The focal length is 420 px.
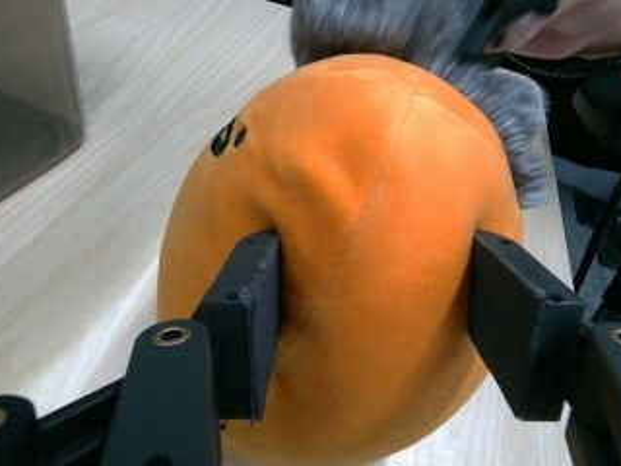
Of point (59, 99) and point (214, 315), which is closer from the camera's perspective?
point (214, 315)

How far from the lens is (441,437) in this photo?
0.176 m

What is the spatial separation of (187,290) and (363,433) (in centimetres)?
5.6

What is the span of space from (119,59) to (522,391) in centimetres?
37.3

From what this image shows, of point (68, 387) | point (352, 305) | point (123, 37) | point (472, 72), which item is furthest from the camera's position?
point (123, 37)

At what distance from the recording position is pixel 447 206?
0.086m

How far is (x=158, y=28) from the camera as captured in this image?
1.273 ft

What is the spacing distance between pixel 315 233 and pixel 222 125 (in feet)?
0.783

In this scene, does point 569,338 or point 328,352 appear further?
point 328,352

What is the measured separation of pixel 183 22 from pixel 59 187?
236 millimetres

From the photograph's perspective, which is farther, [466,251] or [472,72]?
[472,72]

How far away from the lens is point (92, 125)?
0.285m

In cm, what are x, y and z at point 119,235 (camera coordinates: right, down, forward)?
(-10.0, 0.2, 22.8)

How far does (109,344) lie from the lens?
0.617 feet

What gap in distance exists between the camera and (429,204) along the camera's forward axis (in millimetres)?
84

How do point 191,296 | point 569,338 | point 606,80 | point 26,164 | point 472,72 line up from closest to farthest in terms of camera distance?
1. point 569,338
2. point 191,296
3. point 472,72
4. point 26,164
5. point 606,80

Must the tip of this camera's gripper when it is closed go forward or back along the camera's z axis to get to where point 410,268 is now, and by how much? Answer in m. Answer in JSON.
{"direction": "back", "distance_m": 0.029}

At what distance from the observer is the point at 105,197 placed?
0.245 m

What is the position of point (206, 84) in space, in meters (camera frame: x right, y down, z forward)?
(-0.081, -0.117, 0.338)

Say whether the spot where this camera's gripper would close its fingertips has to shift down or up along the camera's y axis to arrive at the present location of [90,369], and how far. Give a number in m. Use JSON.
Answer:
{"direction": "down", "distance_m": 0.049}

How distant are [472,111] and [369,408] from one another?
0.071m

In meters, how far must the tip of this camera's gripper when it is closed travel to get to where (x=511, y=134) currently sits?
0.070

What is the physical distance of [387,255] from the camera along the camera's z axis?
0.272 feet

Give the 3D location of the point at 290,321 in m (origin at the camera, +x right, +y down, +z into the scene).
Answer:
(-0.004, 0.019, 0.093)

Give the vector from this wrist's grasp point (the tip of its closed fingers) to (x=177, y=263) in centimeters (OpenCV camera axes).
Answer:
(-5.2, 0.0, 0.2)

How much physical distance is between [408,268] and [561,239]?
0.790 ft

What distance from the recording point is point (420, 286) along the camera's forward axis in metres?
0.084
